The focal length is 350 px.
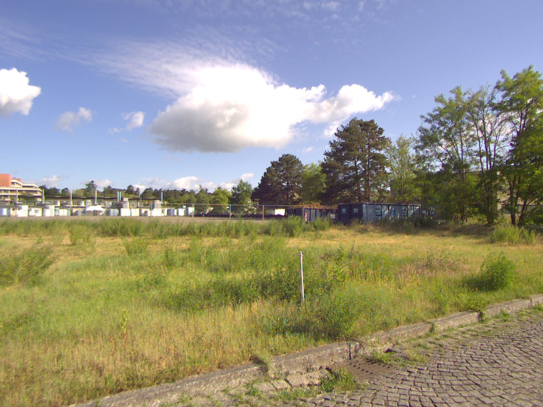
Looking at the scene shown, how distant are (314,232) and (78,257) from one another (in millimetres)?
9997

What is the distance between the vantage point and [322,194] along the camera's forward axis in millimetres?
64048

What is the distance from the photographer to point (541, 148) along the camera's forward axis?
20586 mm

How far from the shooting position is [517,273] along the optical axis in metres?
7.10

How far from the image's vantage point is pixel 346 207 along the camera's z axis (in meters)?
25.1

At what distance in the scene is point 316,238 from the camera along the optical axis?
1566 centimetres

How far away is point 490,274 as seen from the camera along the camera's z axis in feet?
20.3

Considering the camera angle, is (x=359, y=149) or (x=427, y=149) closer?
(x=427, y=149)

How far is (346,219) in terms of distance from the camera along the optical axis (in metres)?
25.1

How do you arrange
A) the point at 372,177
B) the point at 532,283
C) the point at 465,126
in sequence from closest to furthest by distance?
the point at 532,283 → the point at 465,126 → the point at 372,177

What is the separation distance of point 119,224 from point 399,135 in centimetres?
5448

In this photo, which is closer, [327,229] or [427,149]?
[327,229]

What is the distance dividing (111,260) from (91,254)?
89.8 inches

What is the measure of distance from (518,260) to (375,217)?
1419cm

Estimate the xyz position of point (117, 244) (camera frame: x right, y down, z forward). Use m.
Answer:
(-5.66, 1.44, 12.72)

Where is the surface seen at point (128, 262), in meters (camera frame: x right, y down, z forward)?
(-3.50, 1.38, 8.45)

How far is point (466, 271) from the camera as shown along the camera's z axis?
676 cm

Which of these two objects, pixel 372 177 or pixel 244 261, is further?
pixel 372 177

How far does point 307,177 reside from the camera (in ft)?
262

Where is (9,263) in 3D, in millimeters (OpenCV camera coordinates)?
(-5092, 1127, 6738)

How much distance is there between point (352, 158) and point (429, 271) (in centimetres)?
6189

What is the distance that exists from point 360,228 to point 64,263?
616 inches

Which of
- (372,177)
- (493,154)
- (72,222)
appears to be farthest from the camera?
(372,177)
